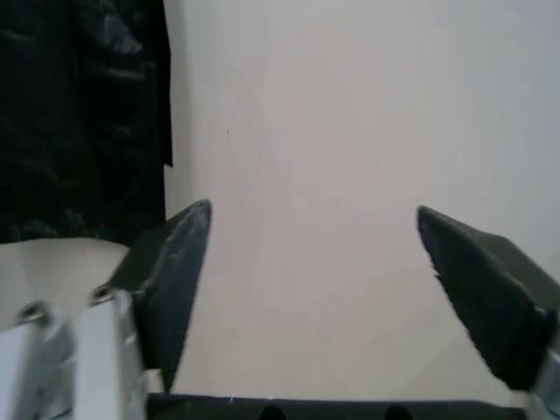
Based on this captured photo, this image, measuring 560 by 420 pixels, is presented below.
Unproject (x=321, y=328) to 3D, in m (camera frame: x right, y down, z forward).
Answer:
(0.080, 0.155, 0.499)

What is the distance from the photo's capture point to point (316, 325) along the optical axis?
0.498 m

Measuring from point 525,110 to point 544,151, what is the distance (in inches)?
2.32

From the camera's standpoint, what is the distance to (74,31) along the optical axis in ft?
1.151

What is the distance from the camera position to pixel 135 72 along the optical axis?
0.357m

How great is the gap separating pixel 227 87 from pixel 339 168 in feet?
0.604

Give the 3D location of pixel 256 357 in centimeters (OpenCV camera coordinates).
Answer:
(-3.5, 20.3, 52.4)

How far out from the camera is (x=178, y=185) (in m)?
0.447

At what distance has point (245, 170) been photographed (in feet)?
1.417

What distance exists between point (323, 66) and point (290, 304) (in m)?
0.290

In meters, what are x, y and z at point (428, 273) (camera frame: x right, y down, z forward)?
(0.252, 0.078, 0.465)

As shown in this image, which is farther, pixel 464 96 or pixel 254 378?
pixel 254 378

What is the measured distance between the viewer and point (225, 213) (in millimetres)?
451

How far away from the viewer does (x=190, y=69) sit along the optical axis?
39.9 cm

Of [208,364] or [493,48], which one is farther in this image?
[208,364]

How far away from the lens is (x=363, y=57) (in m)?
0.385

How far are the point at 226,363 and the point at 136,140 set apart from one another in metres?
0.337

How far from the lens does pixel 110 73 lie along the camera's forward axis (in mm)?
363

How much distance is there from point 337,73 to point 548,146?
0.317 m

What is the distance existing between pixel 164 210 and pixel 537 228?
57.3 cm
